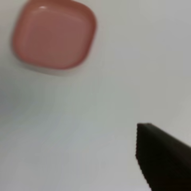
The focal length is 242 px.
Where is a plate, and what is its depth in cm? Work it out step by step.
Position in the image: (54, 35)
Endpoints: (15, 25), (92, 40)
Apparent size = √((92 - 15)² + (40 - 25)²) = 78 px
Physical size ≈ 14.1 cm
Depth = focal length × physical size / apparent size = 242 × 14.1 / 78 = 43.7 cm
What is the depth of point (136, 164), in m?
0.374
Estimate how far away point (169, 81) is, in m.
0.427
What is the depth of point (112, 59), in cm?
43.1
